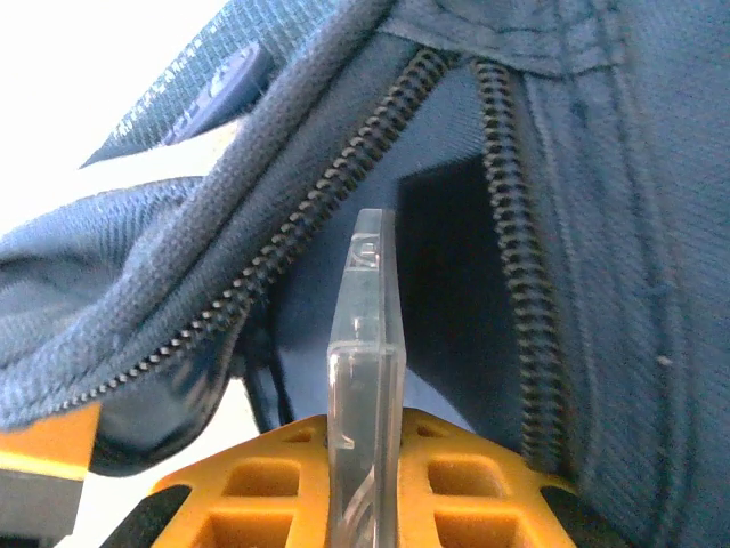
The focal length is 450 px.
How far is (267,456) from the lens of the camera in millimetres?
72

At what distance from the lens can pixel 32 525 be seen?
104 millimetres

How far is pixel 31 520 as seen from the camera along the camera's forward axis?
0.103m

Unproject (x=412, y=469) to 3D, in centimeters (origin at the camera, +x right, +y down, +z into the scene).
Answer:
(0.7, 3.0, 6.8)

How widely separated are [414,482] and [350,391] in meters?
0.016

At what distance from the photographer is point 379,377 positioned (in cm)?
6.5

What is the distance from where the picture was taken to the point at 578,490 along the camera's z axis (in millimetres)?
64

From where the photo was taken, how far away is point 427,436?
81 millimetres

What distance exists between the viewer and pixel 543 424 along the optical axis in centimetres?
6.8

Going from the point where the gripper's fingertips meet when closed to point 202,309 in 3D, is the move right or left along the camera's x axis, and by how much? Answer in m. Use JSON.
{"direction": "left", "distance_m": 0.028}

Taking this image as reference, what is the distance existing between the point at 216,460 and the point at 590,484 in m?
0.057

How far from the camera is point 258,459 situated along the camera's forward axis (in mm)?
71

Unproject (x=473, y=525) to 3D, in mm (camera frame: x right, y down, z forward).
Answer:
(14, 34, 59)

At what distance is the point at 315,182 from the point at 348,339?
0.087 feet

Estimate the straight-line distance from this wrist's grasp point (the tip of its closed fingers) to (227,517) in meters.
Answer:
0.040

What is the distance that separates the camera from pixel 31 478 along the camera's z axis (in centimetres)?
10.3

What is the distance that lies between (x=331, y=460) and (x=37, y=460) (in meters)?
0.082

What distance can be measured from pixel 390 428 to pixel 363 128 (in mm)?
48

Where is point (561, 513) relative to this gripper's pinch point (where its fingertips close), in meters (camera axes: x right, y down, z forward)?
(0.024, -0.005, -0.037)

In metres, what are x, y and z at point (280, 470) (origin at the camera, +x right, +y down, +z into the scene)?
(-0.014, 0.032, 0.071)

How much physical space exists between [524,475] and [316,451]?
33 mm
